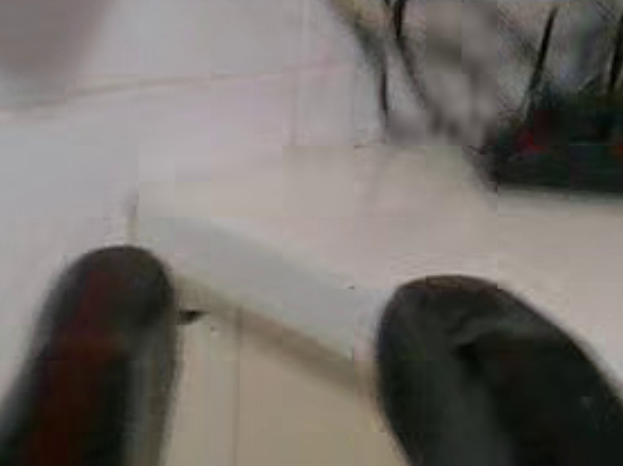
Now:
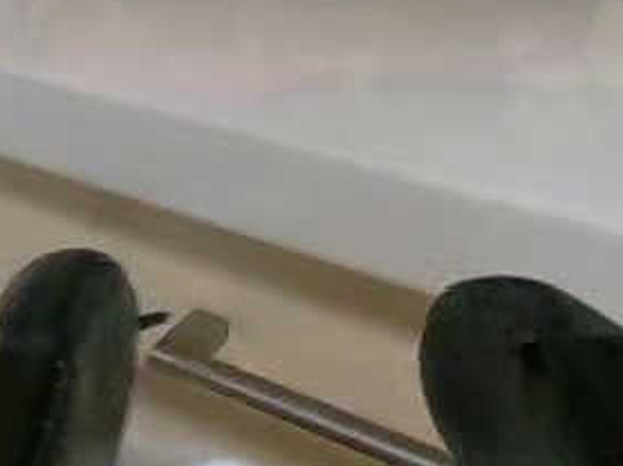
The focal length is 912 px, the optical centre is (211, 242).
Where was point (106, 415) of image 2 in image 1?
on the gripper
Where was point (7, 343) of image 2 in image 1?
on the gripper
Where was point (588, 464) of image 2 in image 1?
on the gripper
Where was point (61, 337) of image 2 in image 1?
on the gripper
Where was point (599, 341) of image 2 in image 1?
on the gripper
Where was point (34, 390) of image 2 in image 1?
on the gripper
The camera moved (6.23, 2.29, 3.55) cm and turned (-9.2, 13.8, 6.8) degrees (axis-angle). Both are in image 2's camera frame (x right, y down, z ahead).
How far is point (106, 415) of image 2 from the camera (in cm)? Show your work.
In image 1: it moves with the camera, so can't triangulate
Estimated depth ≈ 8.2 cm
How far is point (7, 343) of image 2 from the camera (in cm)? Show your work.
In image 1: it moves with the camera, so can't triangulate
Estimated depth ≈ 7.7 cm
